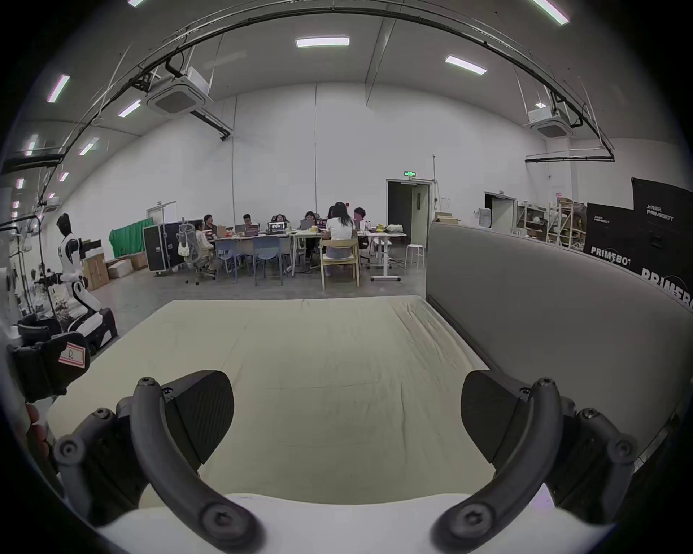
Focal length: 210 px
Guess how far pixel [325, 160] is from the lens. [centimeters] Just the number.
524.5
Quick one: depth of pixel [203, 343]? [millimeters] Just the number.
822
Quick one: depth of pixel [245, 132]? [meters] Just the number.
4.742
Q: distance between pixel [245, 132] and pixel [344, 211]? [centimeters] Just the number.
498.6
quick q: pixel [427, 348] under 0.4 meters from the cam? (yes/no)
No
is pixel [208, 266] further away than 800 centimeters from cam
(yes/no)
No
